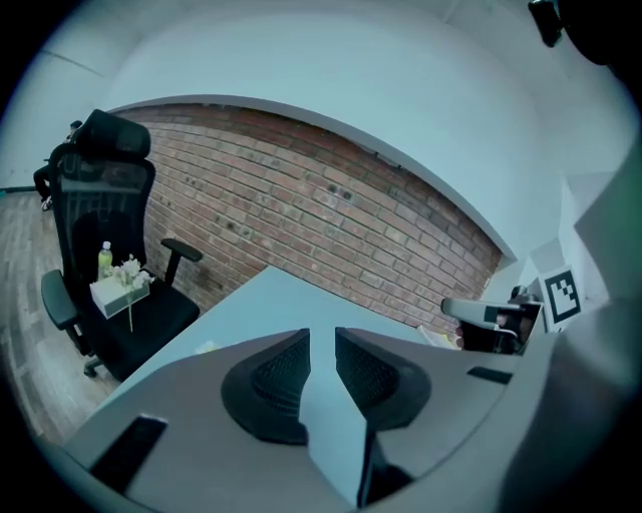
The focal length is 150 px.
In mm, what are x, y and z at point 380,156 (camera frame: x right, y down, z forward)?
(253, -436, 580)

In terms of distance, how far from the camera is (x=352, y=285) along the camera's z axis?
0.703 meters

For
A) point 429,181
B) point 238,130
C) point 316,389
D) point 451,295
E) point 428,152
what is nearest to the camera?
point 316,389

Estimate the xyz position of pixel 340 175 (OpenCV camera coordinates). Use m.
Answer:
(0.074, -0.343, 0.610)

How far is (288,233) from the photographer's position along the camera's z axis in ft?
2.190

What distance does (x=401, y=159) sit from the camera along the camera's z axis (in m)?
0.504

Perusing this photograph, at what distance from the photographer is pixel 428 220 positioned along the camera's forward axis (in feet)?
2.067

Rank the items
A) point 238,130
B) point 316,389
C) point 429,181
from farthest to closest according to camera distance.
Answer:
point 238,130
point 429,181
point 316,389

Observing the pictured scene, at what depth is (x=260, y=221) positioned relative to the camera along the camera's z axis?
661 mm

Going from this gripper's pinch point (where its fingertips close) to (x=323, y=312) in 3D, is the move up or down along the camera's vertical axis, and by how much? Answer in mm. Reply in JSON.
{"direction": "down", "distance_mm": 158}

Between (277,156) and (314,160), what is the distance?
0.564 feet

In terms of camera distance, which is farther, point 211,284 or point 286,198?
point 211,284

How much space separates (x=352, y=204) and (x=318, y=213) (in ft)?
0.504

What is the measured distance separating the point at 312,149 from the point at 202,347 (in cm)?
76.3

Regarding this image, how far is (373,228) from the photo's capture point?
65.0 centimetres

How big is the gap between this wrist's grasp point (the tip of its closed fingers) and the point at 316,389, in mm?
257

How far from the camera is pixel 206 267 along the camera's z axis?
717 mm

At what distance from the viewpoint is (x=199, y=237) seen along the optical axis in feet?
2.252

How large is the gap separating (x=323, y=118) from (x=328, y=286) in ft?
2.343

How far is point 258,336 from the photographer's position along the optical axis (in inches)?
12.25

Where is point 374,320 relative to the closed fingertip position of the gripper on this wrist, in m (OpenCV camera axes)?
(0.226, 0.246, 0.533)

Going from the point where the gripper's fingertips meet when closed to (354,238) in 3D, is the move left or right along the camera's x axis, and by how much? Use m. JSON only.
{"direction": "right", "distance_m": 0.130}

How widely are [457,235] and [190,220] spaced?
1.439 meters

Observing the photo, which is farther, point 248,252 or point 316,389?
point 248,252

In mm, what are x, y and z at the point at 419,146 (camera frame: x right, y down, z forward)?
(367, -414, 447)

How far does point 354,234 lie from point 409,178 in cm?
37.1
